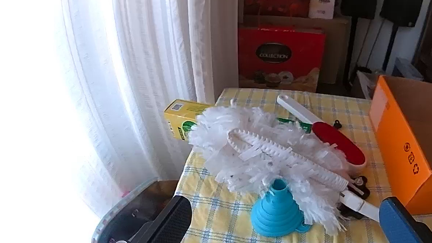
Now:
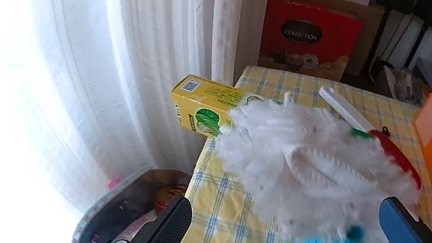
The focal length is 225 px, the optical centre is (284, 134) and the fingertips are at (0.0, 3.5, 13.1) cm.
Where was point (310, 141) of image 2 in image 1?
[244, 127]
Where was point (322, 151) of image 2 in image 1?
[250, 131]
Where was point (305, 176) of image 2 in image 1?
[237, 148]
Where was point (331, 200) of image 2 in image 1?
[257, 162]
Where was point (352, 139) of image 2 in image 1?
[276, 123]
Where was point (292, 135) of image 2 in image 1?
[231, 123]
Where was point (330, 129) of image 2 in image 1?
[259, 118]
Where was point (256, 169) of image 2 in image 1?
[208, 144]
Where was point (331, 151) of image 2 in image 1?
[258, 131]
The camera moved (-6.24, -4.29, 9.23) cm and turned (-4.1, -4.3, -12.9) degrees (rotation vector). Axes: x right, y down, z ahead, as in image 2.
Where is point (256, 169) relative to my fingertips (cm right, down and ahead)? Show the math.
In image 1: (208, 144)
Lens distortion: small
Without the rotation = (208, 144) rotated by (4.1, 4.3, 12.9) degrees = (228, 113)
Disparity in y = 113 − 169 = -56 px
Pixels from centre = 113 − 134 = -21 px
Depth = (focal length × move down − pixels from centre × move ahead) / disparity = (225 × (-4.29) − (-21) × 9.23) / (-56) = (-965.25 − (-193.83)) / (-56) = -771.42 / (-56) = 13.8 cm
Right of the camera = (x − centre x) × depth / focal length = (256 − 284) × 13.8 / 225 = -1.7 cm
Down from the camera = (y − centre y) × depth / focal length = (169 − 134) × 13.8 / 225 = 2.1 cm
From the fingertips = (right, down, depth) − fingertips = (-1.7, 2.1, 13.8) − (0.0, 3.5, 13.1) = (-1.7, -1.4, 0.7) cm
Between the fingers? maybe
